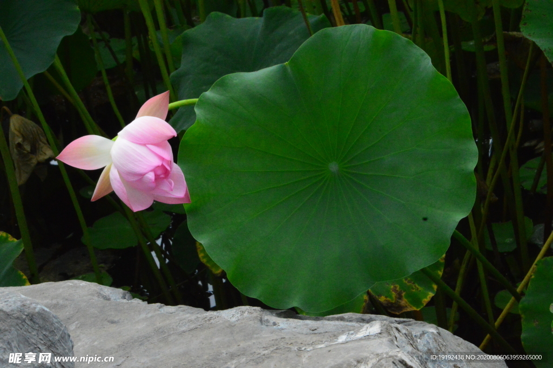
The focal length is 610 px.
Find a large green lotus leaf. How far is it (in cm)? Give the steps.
Position in the image: (329, 168)
Edge pixels: (196, 239), (459, 99)
Size in the image = √((459 − 196)² + (239 − 99)²) = 298 px
True size ≈ 40.7 cm
Depth = focal length × true size ÷ size in the image = 610 × 40.7 ÷ 298 = 83.3 cm
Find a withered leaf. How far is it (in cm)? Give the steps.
Position in the image: (27, 147)
Edge pixels: (22, 116), (28, 178)
Size in the image = √((28 − 22)² + (178 − 116)²) = 62 px
True size ≈ 13.0 cm
Depth = focal length × true size ÷ size in the image = 610 × 13.0 ÷ 62 = 127.9 cm
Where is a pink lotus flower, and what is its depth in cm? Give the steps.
Position in the image: (134, 159)
Edge pixels: (60, 154), (180, 168)
Size in the image = √((180 − 60)² + (168 − 154)²) = 121 px
True size ≈ 14.3 cm
Depth = focal length × true size ÷ size in the image = 610 × 14.3 ÷ 121 = 72.1 cm
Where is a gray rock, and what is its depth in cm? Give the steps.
Position in the image: (236, 334)
Edge pixels: (7, 288), (503, 365)
Size in the image = √((503 − 7)² + (365 − 288)²) = 502 px
True size ≈ 67.6 cm
Depth = focal length × true size ÷ size in the image = 610 × 67.6 ÷ 502 = 82.1 cm
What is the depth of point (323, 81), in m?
0.840
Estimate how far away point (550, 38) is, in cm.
101.0
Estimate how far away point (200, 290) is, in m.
1.565
